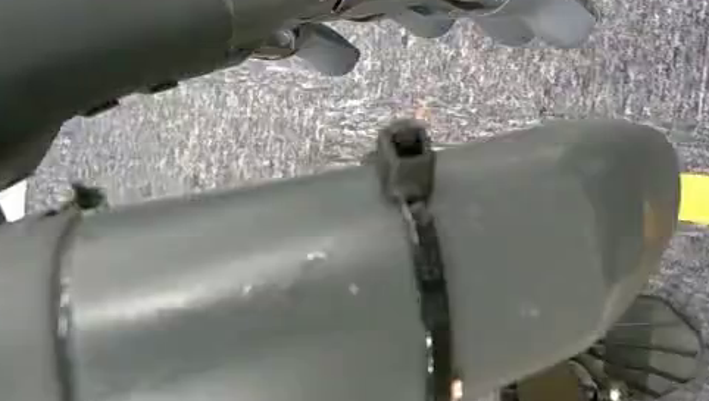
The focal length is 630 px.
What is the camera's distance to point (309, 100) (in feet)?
2.418

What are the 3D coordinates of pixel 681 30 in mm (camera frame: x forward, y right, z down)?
(518, 286, -150)

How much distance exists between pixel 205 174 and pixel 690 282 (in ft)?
1.903

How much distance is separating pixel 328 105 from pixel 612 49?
1.036 feet

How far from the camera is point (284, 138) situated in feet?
2.490

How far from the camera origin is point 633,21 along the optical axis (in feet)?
1.770

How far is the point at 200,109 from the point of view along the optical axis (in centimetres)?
82.7

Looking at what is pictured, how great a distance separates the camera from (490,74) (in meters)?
0.617

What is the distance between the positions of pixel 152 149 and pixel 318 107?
27.0 cm

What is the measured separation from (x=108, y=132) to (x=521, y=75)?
59.4cm

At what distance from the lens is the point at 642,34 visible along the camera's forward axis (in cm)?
53.6

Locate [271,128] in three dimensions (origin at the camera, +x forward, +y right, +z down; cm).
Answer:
(76.7, -9.6, -8.6)

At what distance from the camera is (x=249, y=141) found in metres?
0.787

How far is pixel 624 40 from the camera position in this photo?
54.5 cm

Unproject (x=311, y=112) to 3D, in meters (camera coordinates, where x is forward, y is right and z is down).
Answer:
(0.736, -0.048, -0.102)

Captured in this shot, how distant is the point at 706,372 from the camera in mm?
521

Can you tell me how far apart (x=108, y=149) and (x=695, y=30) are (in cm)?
75.7
